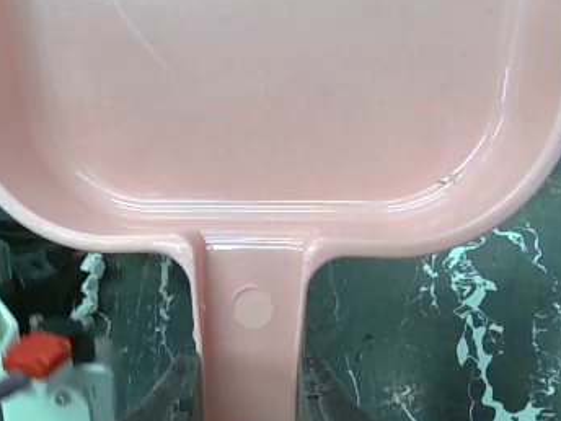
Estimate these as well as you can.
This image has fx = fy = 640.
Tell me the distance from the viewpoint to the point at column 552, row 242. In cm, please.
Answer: about 38 centimetres
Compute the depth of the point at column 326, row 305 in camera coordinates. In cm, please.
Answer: about 41 centimetres
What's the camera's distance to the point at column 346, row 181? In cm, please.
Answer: about 16 centimetres
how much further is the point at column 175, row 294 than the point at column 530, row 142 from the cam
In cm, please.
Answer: about 32 centimetres
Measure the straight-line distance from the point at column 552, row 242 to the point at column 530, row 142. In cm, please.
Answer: about 26 centimetres
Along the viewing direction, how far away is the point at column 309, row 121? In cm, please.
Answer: about 16 centimetres
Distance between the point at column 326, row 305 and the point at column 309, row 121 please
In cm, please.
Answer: about 27 centimetres
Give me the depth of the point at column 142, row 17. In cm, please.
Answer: about 16 centimetres
